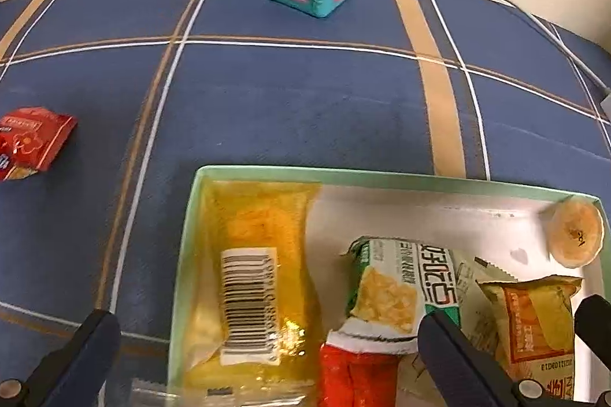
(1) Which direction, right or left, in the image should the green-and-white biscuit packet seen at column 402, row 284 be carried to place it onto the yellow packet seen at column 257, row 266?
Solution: Left.
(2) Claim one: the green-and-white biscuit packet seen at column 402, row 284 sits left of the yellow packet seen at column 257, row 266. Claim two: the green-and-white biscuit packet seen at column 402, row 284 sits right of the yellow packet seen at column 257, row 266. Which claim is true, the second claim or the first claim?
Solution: The second claim.
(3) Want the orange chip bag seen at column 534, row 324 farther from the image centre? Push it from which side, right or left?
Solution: Left.
